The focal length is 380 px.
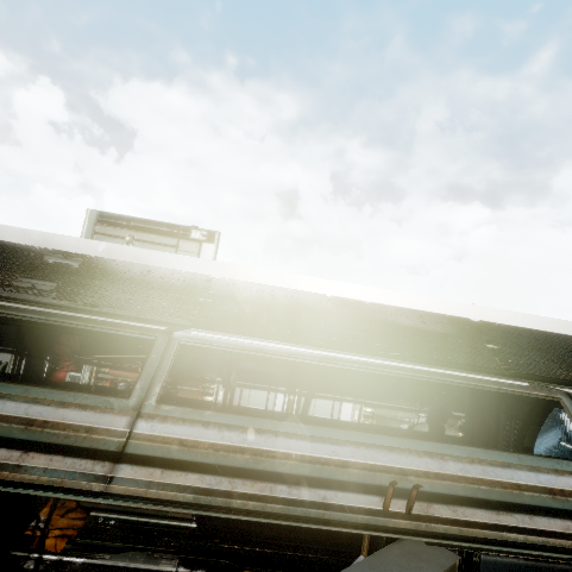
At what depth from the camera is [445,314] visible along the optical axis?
5168mm

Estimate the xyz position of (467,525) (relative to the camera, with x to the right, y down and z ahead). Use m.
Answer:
(1.18, 1.55, 2.42)

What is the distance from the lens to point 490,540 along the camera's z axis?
2.35 meters

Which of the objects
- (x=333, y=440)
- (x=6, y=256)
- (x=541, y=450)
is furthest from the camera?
(x=541, y=450)

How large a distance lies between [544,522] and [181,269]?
4556 millimetres

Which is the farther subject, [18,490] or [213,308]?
[213,308]

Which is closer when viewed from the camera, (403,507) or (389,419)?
(403,507)

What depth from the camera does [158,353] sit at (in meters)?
3.08

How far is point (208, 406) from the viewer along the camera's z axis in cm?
1044

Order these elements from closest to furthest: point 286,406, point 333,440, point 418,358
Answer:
1. point 333,440
2. point 418,358
3. point 286,406

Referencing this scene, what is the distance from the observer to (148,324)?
3702mm

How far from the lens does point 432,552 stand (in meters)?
2.17

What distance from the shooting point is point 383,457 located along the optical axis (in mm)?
2688

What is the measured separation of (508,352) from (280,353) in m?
3.16

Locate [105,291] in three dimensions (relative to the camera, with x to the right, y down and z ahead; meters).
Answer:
(-2.04, 0.08, 4.40)

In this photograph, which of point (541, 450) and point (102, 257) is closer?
point (102, 257)

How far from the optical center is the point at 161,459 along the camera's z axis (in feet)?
8.10

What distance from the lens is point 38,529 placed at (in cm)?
667

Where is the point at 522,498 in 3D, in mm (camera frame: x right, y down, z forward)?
(1653, 1490, 2600)

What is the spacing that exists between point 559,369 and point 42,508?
29.7ft

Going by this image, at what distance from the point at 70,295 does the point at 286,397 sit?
23.1ft

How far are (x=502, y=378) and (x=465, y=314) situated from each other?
1.66m

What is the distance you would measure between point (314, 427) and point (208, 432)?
75cm
